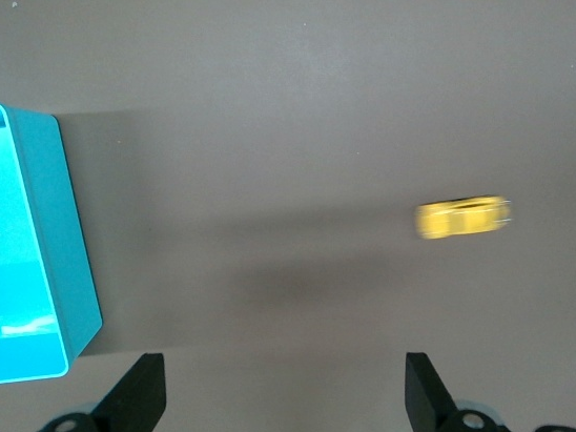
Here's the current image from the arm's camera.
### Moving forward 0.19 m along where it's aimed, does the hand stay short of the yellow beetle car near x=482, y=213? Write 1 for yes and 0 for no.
1

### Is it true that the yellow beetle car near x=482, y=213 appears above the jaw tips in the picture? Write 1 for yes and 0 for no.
1

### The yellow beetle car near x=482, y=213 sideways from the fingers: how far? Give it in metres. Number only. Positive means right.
0.236

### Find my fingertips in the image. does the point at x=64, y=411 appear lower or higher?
lower

